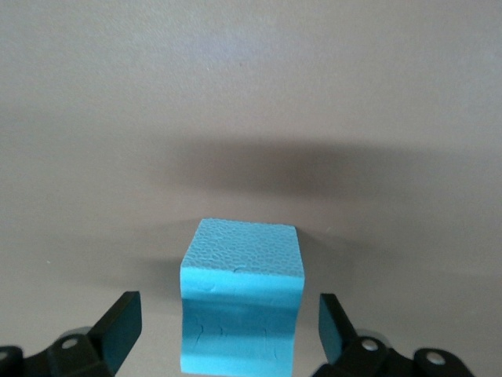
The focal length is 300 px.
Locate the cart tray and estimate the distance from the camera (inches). Not in this picture.
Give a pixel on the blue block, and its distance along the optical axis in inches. (242, 307), 5.7 inches
